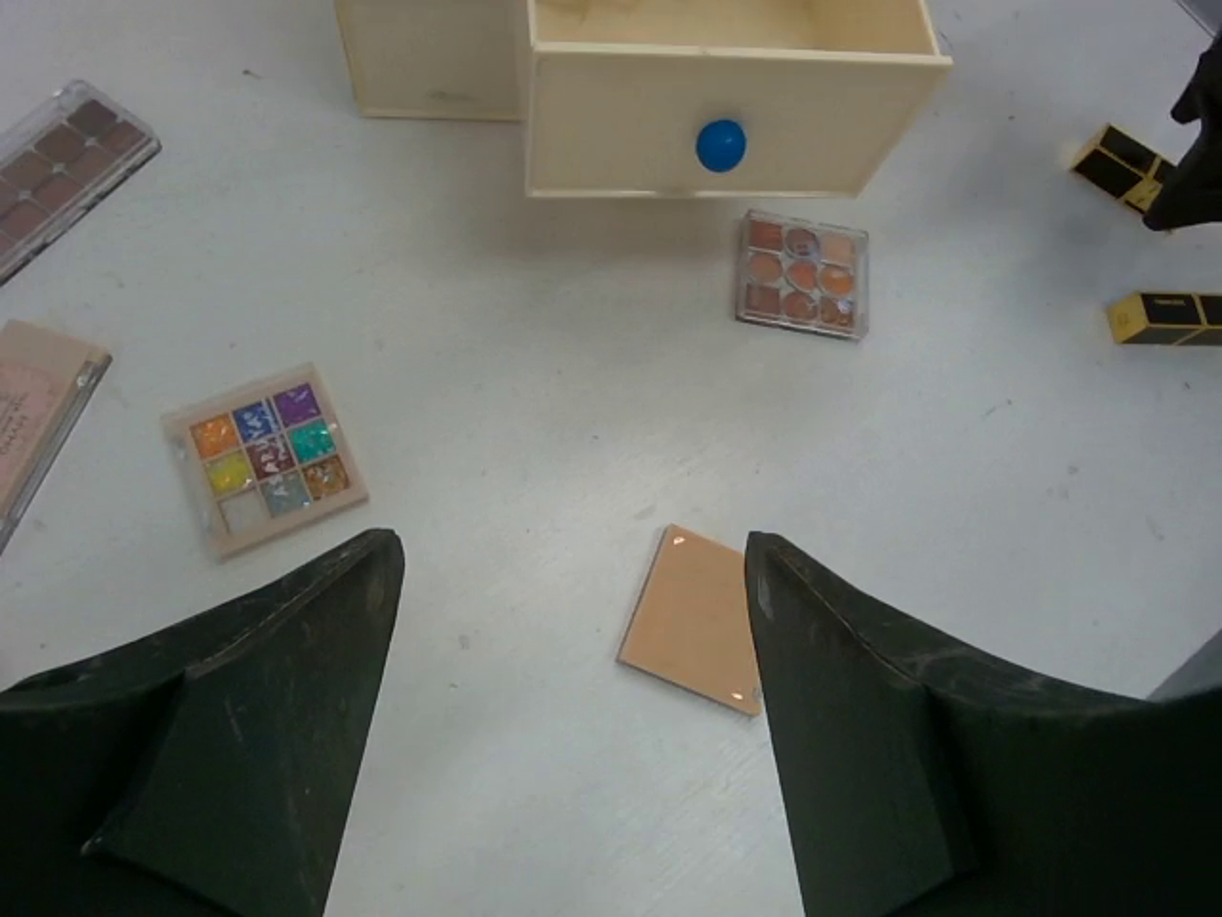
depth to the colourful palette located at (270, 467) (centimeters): 34.0
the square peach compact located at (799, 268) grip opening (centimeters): 7.1
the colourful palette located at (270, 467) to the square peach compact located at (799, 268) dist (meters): 0.289
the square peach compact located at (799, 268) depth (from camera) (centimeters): 40.8
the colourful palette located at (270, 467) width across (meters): 0.068
